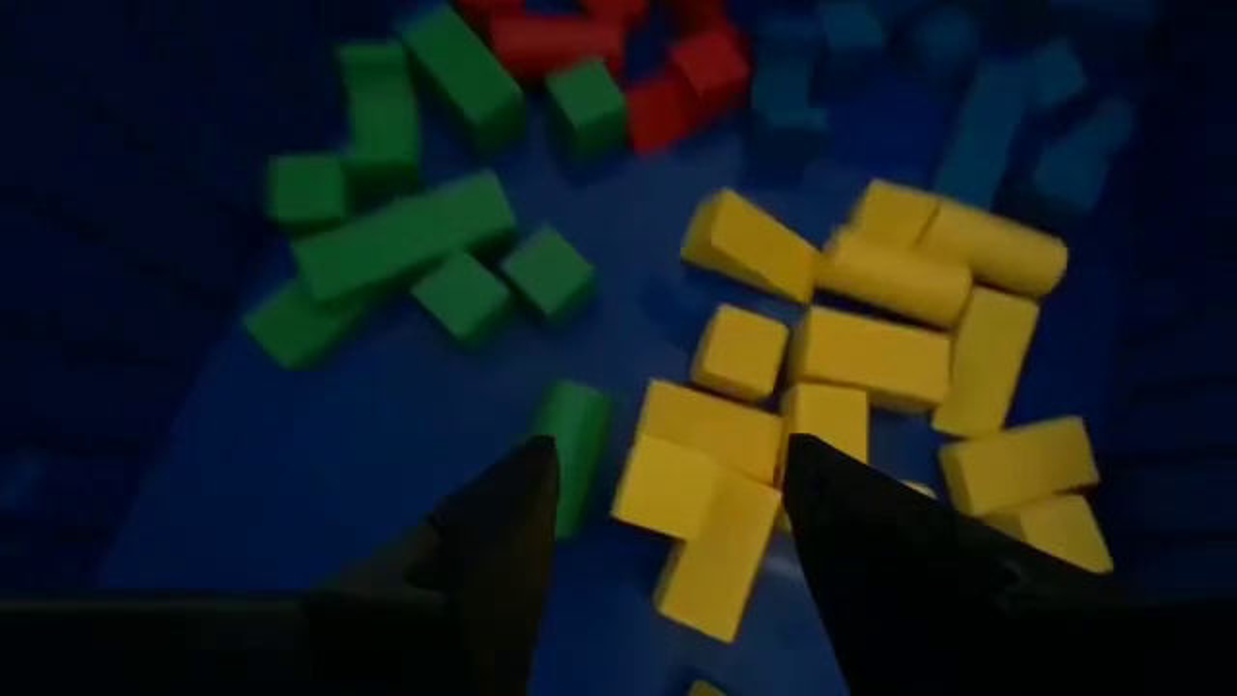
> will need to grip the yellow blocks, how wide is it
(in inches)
1.2 inches
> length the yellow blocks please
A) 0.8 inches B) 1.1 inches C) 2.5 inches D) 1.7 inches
C
